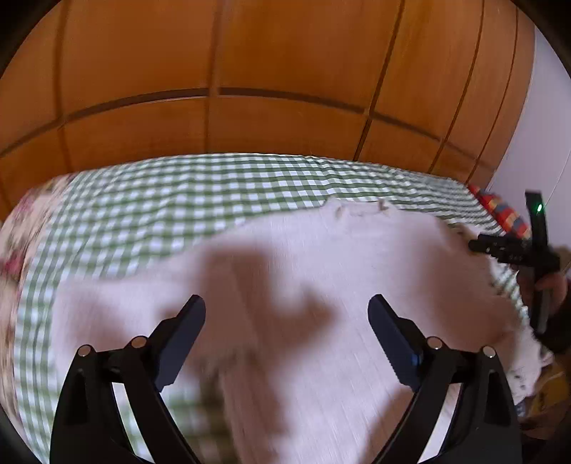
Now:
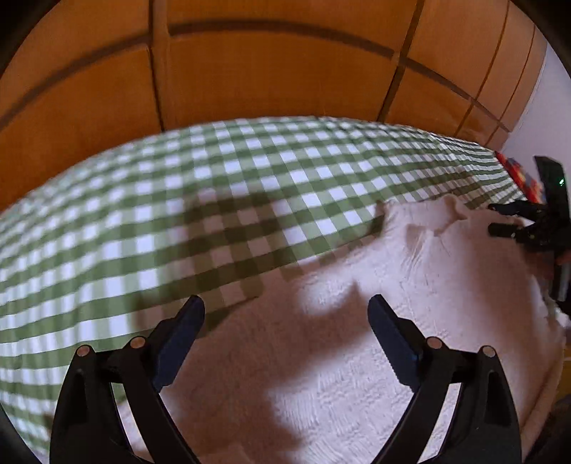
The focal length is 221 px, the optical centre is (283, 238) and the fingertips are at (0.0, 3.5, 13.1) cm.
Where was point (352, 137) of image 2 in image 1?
[322, 167]
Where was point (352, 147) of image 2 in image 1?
[319, 172]
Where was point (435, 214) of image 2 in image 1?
[366, 208]
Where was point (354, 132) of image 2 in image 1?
[324, 164]
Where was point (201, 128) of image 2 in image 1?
[233, 154]
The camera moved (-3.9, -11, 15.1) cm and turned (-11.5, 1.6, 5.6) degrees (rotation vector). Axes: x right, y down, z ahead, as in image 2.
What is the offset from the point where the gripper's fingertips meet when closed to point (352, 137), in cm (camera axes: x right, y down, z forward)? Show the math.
Match in image 1: (322, 167)
Lens distortion: too large to triangulate
Depth by eye ≈ 25.2 cm
Right of the camera ≈ 8.9 cm
Down from the camera ≈ -12.9 cm
Offset = (right, down, depth) - fingertips = (8.9, -12.9, 25.2) - (0.0, 3.5, 13.1) = (8.9, -16.4, 12.1) cm
Between the fingers? no
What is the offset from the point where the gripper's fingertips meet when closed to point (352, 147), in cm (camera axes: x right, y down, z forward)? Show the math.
Match in image 1: (319, 172)
Lens distortion: too large to triangulate
Depth by eye ≈ 23.9 cm
Right of the camera ≈ 8.2 cm
Down from the camera ≈ -10.8 cm
Offset = (right, down, depth) - fingertips = (8.2, -10.8, 23.9) - (0.0, 3.5, 13.1) = (8.2, -14.3, 10.8) cm
Between the fingers? no
